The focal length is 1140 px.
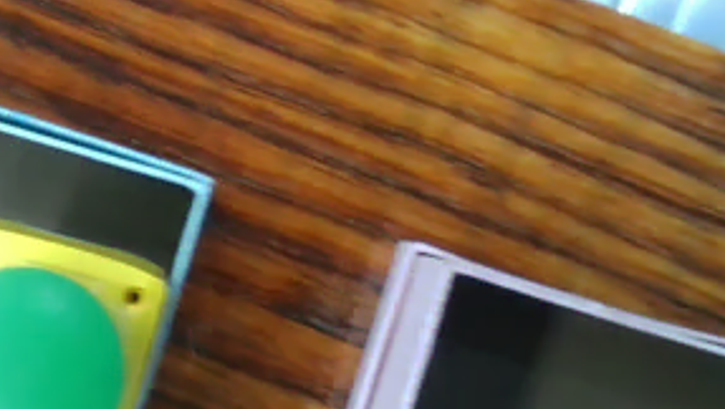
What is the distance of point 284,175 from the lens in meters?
0.440

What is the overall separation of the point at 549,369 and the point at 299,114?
138 mm

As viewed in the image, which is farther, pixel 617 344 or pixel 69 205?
pixel 617 344

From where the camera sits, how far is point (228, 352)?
43.7cm

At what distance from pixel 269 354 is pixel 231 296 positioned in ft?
0.089

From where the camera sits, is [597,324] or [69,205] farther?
[597,324]

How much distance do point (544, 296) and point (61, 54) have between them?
0.660ft

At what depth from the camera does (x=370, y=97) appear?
1.457ft

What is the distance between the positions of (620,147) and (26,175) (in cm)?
22.9

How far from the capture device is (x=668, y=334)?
38.7 cm

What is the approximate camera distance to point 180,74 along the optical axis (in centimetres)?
43.4

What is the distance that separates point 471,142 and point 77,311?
0.188 m

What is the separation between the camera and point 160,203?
0.426 m

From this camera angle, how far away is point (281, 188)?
0.439 meters

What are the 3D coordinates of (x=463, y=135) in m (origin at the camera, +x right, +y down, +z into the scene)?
(0.039, -0.027, 0.449)

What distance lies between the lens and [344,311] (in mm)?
443

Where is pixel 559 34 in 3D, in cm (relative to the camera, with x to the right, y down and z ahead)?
(7.6, -6.6, 45.4)

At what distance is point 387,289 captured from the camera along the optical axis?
0.438 meters

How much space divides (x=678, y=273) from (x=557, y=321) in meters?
0.054

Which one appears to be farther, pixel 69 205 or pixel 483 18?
pixel 483 18

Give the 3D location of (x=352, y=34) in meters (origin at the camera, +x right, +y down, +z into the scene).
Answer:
(-0.004, -0.066, 0.443)
